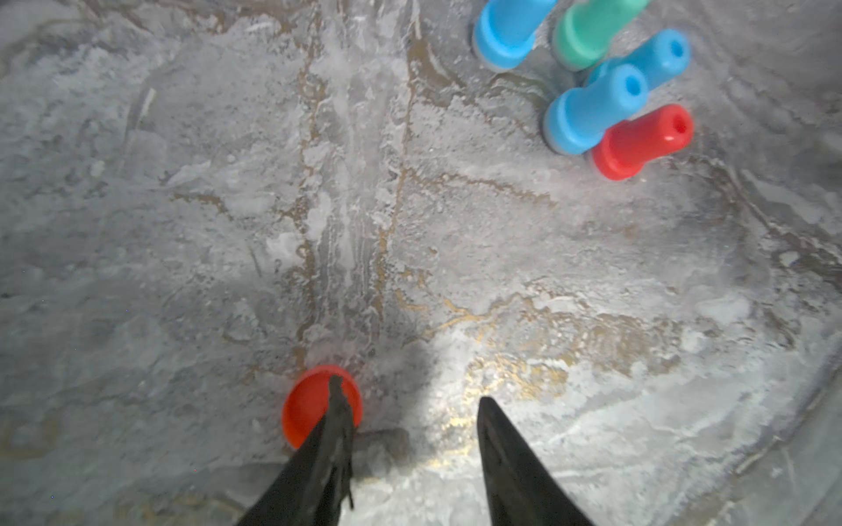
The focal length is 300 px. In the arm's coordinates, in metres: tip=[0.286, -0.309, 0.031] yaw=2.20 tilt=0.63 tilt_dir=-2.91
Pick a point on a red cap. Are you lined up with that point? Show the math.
Red cap: pixel (305, 410)
Going straight down, the gripper lands at: (402, 393)
Offset right in the picture ≈ -0.034 m
Offset up in the picture ≈ -0.001 m
Picture right, in the arm's axes = (cos(yaw), sin(yaw)) = (cos(2.20), sin(2.20)) = (-0.589, 0.808)
Picture up, in the arm's axes = (-sin(yaw), cos(yaw)) = (-0.808, -0.589)
Move = offset right · picture right + offset up · picture up = -0.034 · (-0.589, 0.808) + (-0.001) · (-0.808, -0.589) = (0.021, -0.027) m
New position = tip + move = (0.286, -0.309) + (0.021, -0.027) = (0.307, -0.336) m
Length of the move = √(0.021² + (-0.027)²) = 0.034 m
Lined up (within 0.02 m)? 0.034 ≥ 0.02, so no
